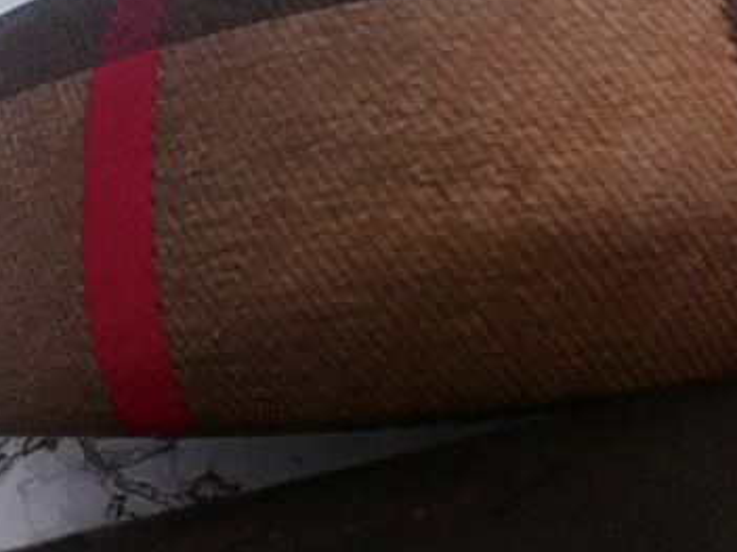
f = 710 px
The point at column 255, row 97 lies at roughly seven centimetres from the camera.
The estimated depth of the point at column 30, row 454 from the camera is twelve centimetres.
In this image, the depth of the point at column 513, row 26 is roughly six centimetres.
In this photo, of the point at column 24, row 473 and the point at column 412, row 110, the more distant one is the point at column 24, row 473.
In this image, the depth of the point at column 259, row 208 is roughly seven centimetres.
